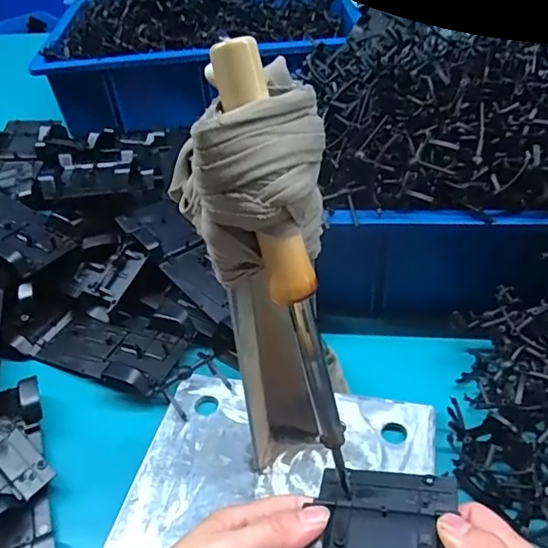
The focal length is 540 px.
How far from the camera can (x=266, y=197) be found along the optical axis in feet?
0.727

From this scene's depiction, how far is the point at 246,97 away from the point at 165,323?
0.279 metres

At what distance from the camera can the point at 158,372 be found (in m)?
0.427

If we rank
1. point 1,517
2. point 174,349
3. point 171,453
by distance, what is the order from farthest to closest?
point 174,349
point 171,453
point 1,517

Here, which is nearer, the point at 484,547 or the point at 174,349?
the point at 484,547

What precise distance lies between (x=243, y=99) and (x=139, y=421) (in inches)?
10.85

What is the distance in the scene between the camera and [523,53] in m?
0.406

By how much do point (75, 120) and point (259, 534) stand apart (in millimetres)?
649

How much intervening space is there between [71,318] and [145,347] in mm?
96

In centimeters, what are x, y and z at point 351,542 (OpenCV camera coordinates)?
(3.8, 13.2, 26.6)

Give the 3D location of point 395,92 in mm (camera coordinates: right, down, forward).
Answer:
(96, -143, 426)

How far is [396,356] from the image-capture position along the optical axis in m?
0.436

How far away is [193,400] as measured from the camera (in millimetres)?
416

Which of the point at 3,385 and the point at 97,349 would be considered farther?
the point at 97,349

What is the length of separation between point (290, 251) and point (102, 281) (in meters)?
0.286

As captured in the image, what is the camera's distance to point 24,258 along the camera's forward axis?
1.548ft

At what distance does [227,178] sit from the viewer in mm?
220

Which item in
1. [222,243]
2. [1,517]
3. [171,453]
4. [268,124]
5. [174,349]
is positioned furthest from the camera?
[174,349]

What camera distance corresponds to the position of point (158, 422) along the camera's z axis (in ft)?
1.333

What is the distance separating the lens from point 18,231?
0.511 m

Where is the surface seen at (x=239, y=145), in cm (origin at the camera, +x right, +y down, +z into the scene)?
(-1.4, -5.1, 21.5)

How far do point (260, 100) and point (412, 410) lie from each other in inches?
10.28

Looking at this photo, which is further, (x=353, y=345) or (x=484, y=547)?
(x=353, y=345)
